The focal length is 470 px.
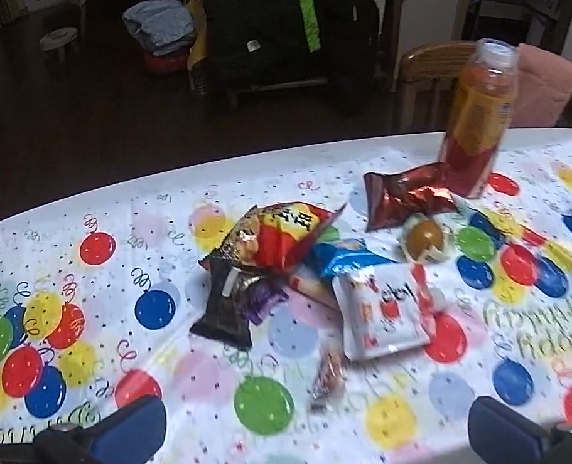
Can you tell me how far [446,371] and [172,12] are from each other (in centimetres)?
248.1

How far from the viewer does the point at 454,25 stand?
2.095m

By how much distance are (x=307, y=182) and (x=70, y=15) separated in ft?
12.980

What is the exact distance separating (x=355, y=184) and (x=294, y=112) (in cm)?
159.7

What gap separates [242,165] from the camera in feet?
1.877

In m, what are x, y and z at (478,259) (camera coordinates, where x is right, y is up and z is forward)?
(0.200, -0.026, 0.458)

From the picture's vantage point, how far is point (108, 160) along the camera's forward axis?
1.839m

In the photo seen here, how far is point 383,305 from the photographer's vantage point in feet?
1.182

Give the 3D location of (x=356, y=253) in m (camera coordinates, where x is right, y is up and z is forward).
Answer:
(0.060, -0.018, 0.399)

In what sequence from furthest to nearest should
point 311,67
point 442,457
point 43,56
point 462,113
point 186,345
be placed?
point 43,56
point 311,67
point 462,113
point 186,345
point 442,457

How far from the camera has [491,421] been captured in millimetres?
106

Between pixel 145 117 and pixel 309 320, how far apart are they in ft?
6.240

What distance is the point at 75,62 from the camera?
8.730ft

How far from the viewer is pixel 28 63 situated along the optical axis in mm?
2782

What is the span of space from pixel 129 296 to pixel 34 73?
287.8cm

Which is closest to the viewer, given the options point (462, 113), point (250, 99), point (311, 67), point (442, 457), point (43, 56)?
point (442, 457)

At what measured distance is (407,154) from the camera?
1.850 ft

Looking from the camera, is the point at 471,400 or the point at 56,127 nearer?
the point at 471,400

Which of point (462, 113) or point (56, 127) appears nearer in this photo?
point (462, 113)

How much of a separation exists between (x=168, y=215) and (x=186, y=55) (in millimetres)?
2076

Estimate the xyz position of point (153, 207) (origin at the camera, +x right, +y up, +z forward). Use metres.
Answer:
(-0.150, 0.029, 0.515)

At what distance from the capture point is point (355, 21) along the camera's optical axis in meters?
1.751

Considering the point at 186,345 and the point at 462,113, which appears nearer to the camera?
the point at 186,345
